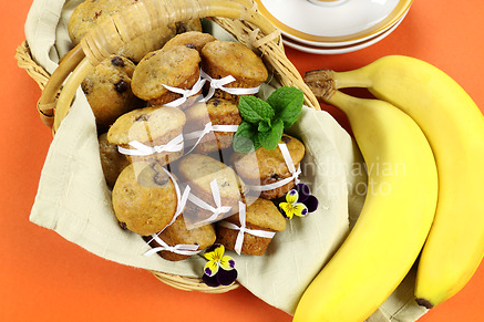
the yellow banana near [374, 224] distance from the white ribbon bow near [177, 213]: 142 millimetres
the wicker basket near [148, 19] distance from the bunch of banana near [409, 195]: 222 millimetres
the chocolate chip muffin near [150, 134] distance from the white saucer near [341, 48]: 182 millimetres
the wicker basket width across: 201 millimetres
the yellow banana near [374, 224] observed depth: 537 millimetres
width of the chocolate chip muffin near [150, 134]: 50 millimetres
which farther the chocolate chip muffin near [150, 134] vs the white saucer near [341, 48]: the white saucer
